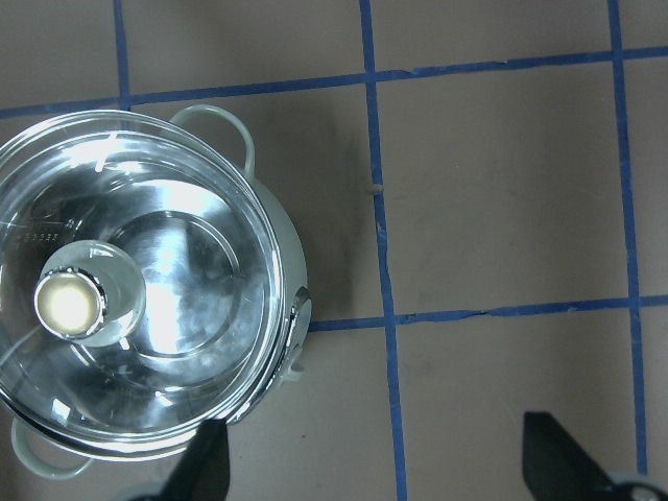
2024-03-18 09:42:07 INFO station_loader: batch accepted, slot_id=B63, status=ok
Input: whether the surface at (621, 95) is farther from the viewer than the lidded pot at (284, 260)
Output: yes
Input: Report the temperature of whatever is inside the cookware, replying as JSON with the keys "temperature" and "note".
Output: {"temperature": null, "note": "The temperature can't be told from a photo."}
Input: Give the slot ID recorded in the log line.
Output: B63
Input: what is distance between the lidded pot at (284, 260) and the surface at (80, 418)
Output: 0.190m
Input: From the camera, how far is the surface at (649, 384)?
Output: 0.466m
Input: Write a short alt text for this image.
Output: A pot with a see-through lid on a blue-gridded surface, viewed from above.
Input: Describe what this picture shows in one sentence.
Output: A round pot with a clear lid and pale loop handles sits on a brownish surface marked with a grid of blue lines, with dark gripper tips at the bottom edge.
